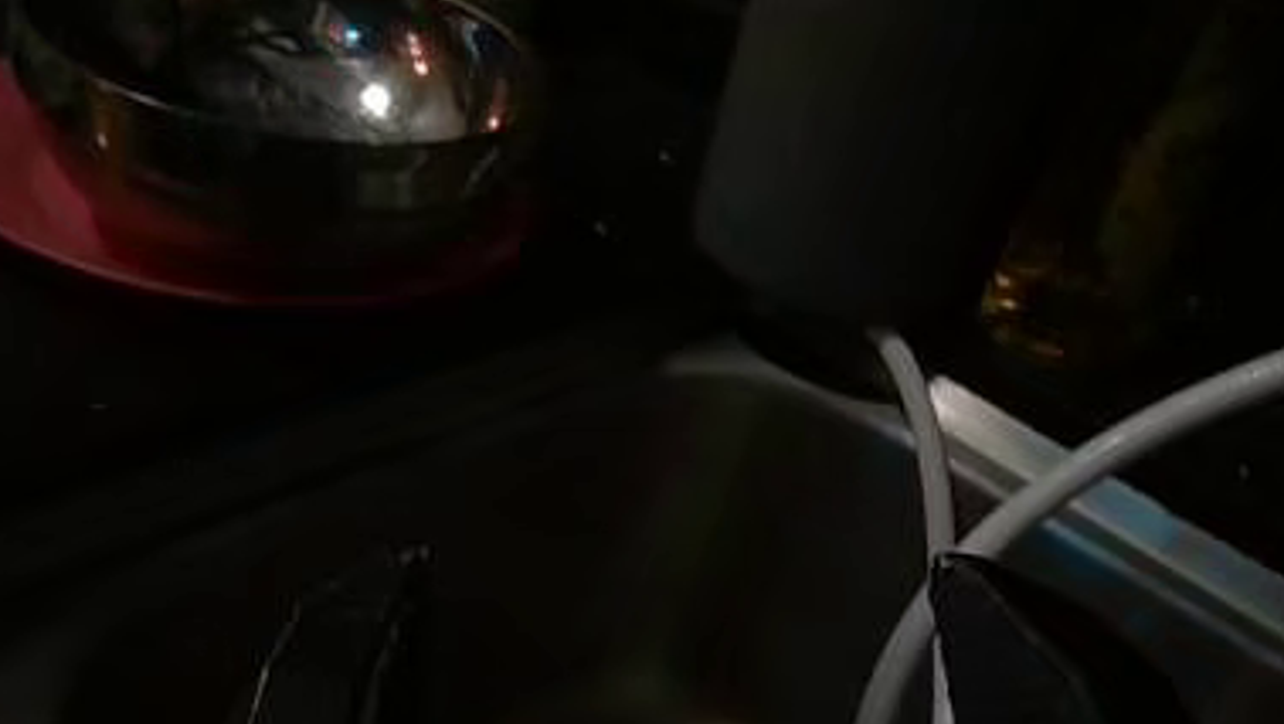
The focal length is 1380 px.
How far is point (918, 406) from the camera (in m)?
0.515
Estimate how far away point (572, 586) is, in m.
0.545
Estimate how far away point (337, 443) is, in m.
0.437
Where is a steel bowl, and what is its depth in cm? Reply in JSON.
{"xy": [307, 49], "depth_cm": 48.9}
